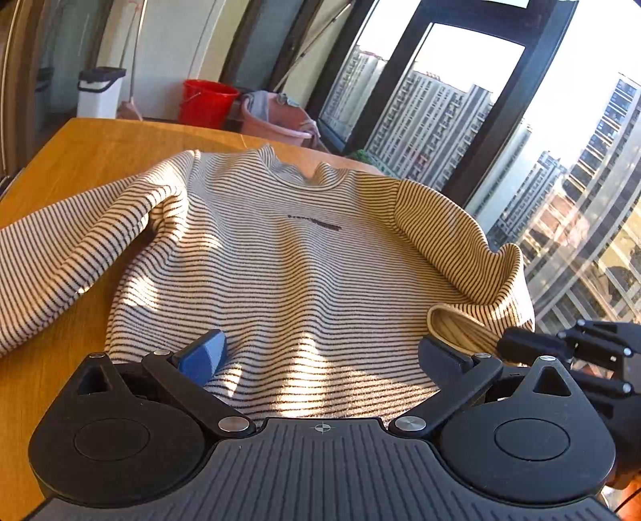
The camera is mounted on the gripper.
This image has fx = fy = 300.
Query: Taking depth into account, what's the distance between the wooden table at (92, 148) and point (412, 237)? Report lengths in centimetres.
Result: Taking depth into account, the wooden table at (92, 148) and point (412, 237) are 33.9 cm apart.
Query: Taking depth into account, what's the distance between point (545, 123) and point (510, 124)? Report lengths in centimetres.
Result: Taking depth into account, point (545, 123) and point (510, 124) are 12.8 cm apart.
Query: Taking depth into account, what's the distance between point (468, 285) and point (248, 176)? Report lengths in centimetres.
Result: Taking depth into account, point (468, 285) and point (248, 176) are 21.5 cm apart.
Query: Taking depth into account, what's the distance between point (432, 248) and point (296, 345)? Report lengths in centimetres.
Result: Taking depth into account, point (432, 248) and point (296, 345) are 18.0 cm apart.
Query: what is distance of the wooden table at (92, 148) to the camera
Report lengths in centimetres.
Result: The camera is separated from the wooden table at (92, 148) by 21.8 cm.
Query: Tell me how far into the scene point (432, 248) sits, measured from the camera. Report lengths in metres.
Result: In this image, the depth of point (432, 248) is roughly 0.272 m.
